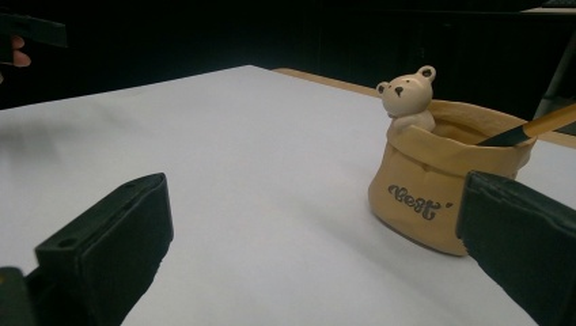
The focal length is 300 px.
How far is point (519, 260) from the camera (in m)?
0.067
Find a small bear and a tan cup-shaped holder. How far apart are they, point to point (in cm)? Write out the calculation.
Small bear: pixel (405, 93), depth ≈ 16.6 cm
Tan cup-shaped holder: pixel (431, 159), depth ≈ 16.4 cm
Offset across the image ≈ 4.0 cm
Depth offset = 16.6 - 16.4 = 0.2 cm
Distance = √(offset across the image² + depth offset²) = √(4.0² + 0.2²) = 4.0 cm
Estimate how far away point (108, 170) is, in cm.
28.0
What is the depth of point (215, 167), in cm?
28.5
